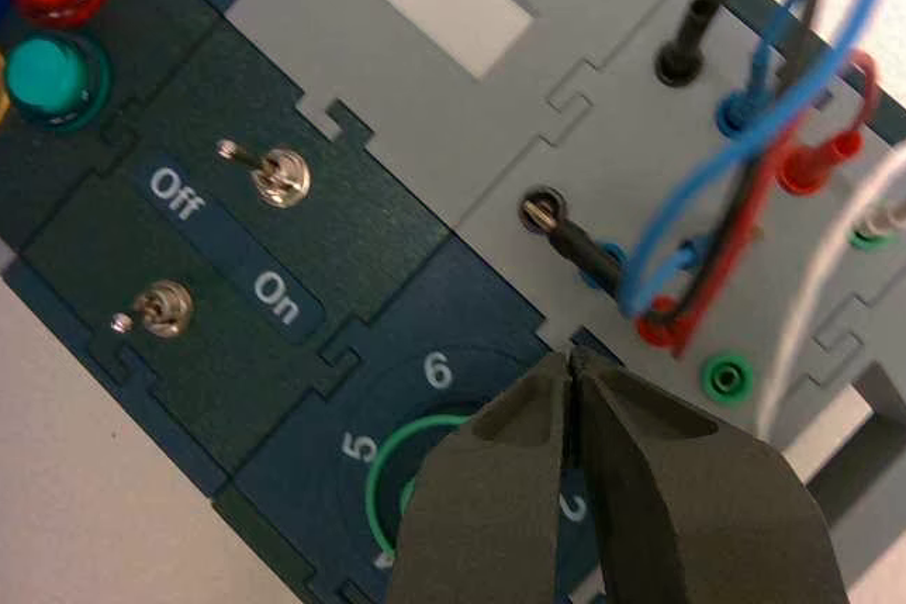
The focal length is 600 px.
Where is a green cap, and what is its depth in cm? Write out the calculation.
Location: (48, 69)
Edge pixels: (9, 55), (84, 92)
Span in the image = √((84 − 9)² + (92 − 55)²) = 84 px
Physical span ≈ 2.4 cm
Depth = focal length × physical span / span in the image = 600 × 2.4 / 84 = 17.1 cm
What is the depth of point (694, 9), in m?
0.14
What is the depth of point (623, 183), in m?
0.17
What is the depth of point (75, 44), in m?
0.18
